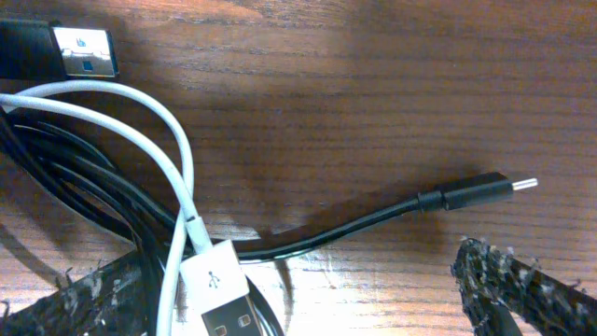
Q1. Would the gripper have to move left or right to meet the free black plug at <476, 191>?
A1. right

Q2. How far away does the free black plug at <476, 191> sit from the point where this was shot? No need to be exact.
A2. approx. 9 cm

